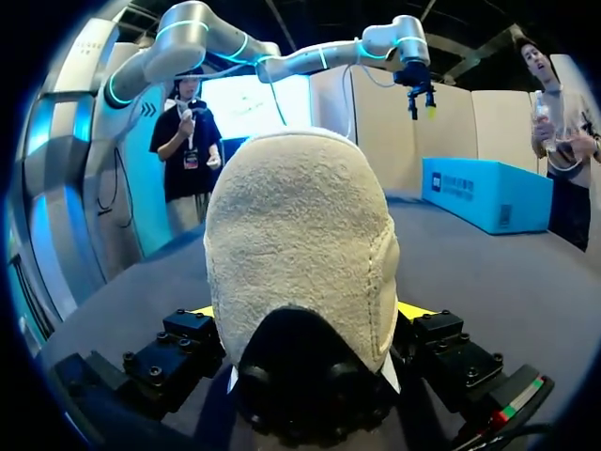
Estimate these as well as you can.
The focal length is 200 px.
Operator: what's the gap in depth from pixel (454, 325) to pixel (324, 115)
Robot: approx. 1.60 m
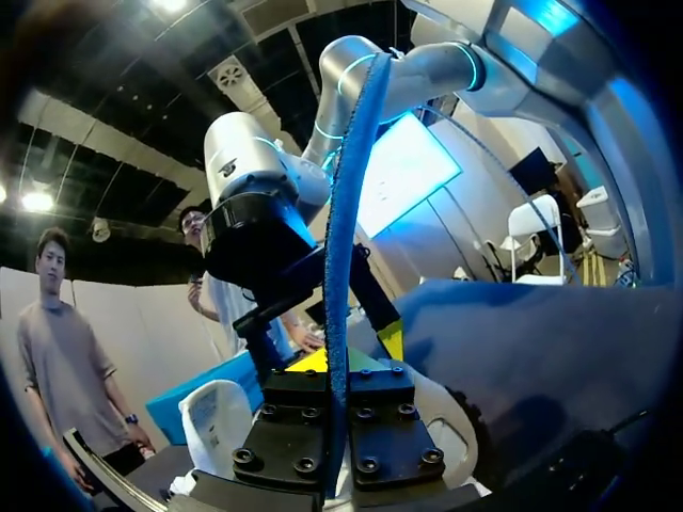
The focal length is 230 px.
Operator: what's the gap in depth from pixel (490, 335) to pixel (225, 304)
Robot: approx. 0.78 m
